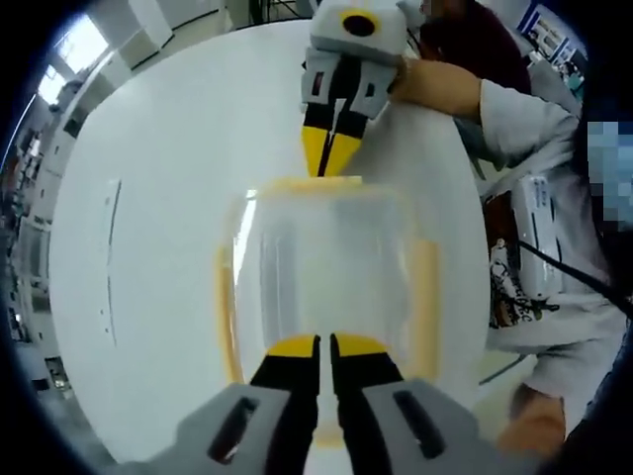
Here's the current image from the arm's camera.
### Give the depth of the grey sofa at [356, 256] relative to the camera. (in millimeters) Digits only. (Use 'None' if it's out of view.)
None

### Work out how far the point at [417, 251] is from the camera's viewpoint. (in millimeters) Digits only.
208

